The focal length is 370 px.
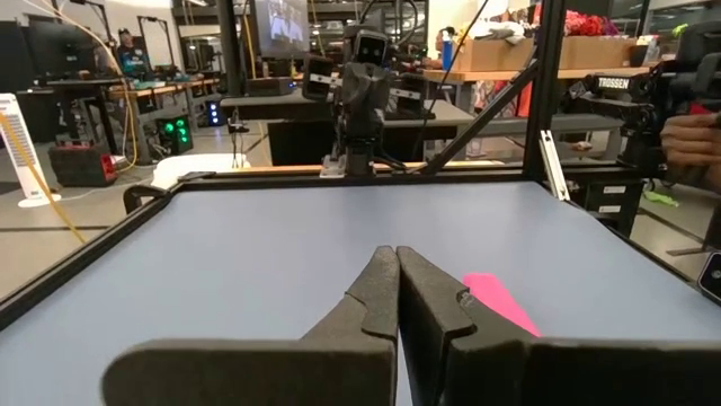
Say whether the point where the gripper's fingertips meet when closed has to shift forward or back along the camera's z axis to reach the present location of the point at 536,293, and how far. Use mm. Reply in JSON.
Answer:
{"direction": "forward", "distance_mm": 292}

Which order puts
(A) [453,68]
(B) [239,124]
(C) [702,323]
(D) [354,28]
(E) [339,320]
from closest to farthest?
(E) [339,320] → (C) [702,323] → (D) [354,28] → (B) [239,124] → (A) [453,68]

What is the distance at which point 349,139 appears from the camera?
748 mm

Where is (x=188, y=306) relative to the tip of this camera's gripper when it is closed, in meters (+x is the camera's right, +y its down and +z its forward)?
(-0.207, 0.092, 0.298)

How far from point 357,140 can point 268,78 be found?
63.1cm

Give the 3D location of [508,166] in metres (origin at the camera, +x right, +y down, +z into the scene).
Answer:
(0.326, -0.092, 0.820)

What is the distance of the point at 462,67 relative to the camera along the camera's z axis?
7.580ft

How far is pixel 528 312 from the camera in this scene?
0.372 metres

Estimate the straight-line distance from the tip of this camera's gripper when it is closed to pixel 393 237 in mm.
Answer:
445

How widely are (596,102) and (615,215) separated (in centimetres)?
28.0

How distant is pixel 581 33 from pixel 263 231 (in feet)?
9.060

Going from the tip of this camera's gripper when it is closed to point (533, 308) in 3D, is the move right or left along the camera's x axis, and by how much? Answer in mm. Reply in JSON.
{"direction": "right", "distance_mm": 167}

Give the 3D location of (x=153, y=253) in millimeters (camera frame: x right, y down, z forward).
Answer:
(-309, 68, 534)

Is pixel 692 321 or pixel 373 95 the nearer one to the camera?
pixel 692 321

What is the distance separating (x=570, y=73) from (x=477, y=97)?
0.578 m

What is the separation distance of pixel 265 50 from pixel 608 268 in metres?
1.102

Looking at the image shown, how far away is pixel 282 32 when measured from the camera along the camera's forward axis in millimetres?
1265

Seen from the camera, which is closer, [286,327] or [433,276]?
[433,276]

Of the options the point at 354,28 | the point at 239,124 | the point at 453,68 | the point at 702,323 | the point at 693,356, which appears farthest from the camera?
the point at 453,68

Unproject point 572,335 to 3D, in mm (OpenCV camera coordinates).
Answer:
(198, 122, 343)

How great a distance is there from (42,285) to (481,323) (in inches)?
22.04

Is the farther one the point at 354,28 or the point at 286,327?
the point at 354,28

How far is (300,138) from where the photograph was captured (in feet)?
4.864

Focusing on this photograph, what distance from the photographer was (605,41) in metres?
2.310

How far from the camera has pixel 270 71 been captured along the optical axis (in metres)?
1.206

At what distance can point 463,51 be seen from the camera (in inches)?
90.37

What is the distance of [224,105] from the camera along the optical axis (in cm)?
117.9
